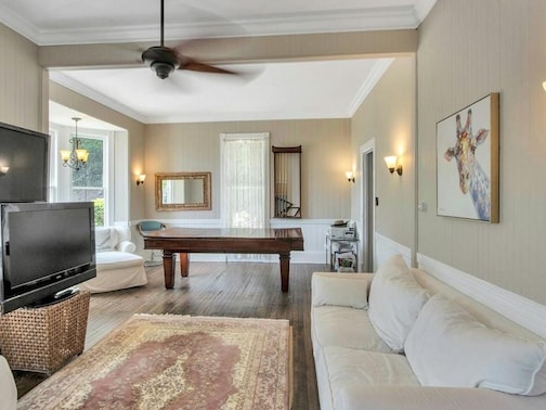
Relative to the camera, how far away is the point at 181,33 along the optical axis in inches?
119

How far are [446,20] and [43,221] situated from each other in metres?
3.36

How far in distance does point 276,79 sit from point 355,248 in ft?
9.59

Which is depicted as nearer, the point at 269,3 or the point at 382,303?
the point at 382,303

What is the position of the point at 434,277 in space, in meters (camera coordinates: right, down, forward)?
(1.28, 0.57, 2.62)

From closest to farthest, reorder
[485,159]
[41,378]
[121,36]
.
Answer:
1. [485,159]
2. [41,378]
3. [121,36]

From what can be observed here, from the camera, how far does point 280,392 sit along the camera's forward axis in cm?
214

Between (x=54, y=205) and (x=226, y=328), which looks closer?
(x=54, y=205)

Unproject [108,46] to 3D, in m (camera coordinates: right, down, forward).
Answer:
(-1.65, -1.60, 3.15)

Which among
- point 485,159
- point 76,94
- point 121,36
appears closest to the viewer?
point 485,159

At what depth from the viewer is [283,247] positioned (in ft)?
13.5

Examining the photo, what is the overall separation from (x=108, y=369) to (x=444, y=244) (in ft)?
8.74

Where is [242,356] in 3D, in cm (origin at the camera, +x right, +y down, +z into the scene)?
(-25, 120, 260)

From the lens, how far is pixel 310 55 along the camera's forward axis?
9.97ft

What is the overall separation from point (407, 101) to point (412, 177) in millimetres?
755

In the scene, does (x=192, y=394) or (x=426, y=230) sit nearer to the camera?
(x=192, y=394)

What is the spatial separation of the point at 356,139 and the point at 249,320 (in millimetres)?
3743

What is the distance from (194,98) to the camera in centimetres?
519

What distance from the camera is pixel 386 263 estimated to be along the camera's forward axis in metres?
2.55

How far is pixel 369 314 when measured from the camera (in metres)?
2.34

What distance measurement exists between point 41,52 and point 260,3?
231 centimetres

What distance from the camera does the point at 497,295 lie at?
71.2 inches

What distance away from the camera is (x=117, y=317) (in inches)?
137
